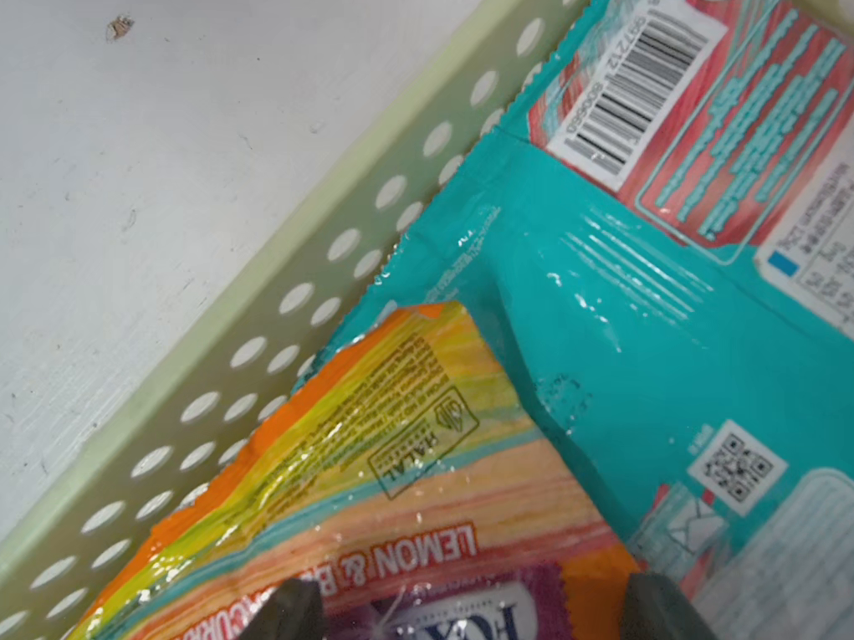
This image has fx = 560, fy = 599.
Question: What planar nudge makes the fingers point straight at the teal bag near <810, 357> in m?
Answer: 0.068 m right and 0.025 m up, then it's aligned.

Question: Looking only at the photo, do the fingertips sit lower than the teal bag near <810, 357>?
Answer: Yes.

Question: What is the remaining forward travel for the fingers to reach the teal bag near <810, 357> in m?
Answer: Around 0.031 m to go.

